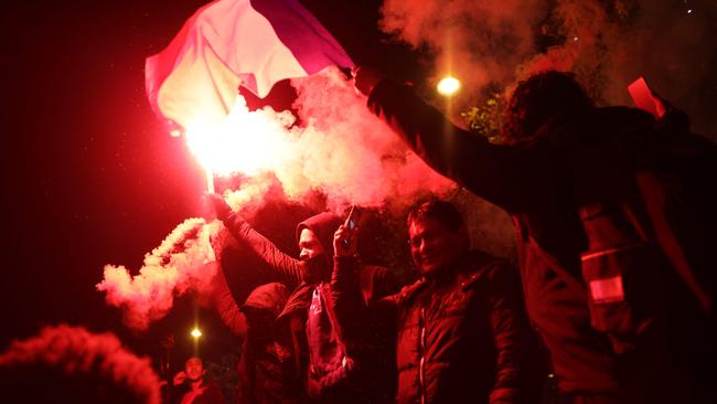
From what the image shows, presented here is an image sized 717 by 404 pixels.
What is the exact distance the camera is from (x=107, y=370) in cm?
721

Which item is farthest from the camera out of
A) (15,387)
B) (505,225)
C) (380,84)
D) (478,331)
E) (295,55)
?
(505,225)

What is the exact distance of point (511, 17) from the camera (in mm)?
6746

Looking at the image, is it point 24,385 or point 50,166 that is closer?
point 24,385

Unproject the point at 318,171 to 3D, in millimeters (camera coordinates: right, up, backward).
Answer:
(-504, 380, -6289)

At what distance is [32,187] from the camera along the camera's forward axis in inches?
420

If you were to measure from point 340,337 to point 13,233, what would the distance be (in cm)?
1000

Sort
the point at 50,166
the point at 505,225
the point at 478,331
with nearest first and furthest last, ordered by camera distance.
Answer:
the point at 478,331 → the point at 505,225 → the point at 50,166

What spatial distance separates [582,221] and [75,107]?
35.3 feet

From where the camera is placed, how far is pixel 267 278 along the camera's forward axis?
807 centimetres

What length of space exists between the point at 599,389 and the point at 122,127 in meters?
9.79

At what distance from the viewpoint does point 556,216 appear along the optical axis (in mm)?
1631

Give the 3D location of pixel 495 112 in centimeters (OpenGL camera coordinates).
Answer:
(198, 130, -725)

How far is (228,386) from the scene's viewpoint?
1336 inches

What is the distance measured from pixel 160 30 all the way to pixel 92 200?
154 inches

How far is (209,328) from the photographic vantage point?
121ft

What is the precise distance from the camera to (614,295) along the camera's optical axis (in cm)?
143

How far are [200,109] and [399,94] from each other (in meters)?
3.13

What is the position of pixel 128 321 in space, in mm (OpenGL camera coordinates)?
(-2490, -1296, -5441)

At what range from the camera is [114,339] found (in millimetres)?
8023

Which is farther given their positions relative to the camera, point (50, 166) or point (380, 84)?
point (50, 166)

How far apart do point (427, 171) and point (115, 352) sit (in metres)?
5.45

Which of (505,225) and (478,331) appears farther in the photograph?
(505,225)
